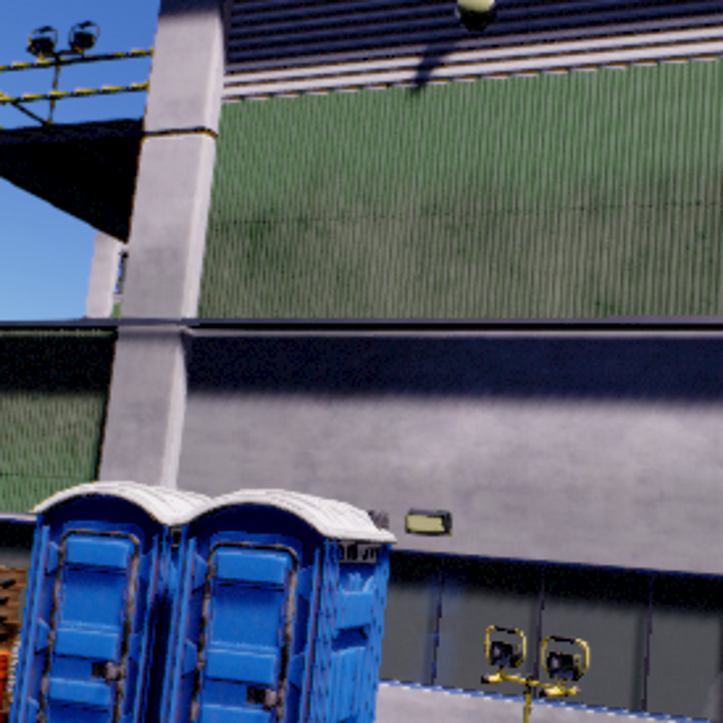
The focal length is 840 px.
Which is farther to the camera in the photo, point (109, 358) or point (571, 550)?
point (109, 358)

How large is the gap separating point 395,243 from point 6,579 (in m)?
6.75

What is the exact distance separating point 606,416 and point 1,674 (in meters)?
7.19

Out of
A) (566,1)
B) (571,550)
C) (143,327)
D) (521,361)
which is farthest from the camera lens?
(143,327)

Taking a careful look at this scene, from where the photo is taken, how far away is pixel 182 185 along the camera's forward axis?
37.7 ft

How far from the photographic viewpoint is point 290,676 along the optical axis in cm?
728

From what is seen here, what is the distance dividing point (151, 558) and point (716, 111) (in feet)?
24.3

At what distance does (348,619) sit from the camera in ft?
25.7

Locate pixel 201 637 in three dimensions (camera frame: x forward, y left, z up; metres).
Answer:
(7.65, 1.40, -2.51)

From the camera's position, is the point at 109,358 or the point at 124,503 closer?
the point at 124,503

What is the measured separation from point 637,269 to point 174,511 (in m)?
5.38

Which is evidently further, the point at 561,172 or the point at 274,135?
the point at 274,135

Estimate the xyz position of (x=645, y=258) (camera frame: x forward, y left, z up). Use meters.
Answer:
(8.85, -3.06, 1.08)

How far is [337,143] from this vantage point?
1090cm

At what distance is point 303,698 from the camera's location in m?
7.14

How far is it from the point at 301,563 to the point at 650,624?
3590mm

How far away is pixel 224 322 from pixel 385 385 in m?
2.17

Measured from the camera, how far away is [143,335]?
442 inches

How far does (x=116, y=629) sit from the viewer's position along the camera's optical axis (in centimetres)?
830

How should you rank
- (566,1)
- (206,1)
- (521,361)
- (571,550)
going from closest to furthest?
(571,550) < (521,361) < (566,1) < (206,1)

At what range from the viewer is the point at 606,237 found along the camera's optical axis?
9103 millimetres

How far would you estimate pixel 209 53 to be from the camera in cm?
1180

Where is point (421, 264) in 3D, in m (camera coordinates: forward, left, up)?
(10.01, -0.76, 1.08)
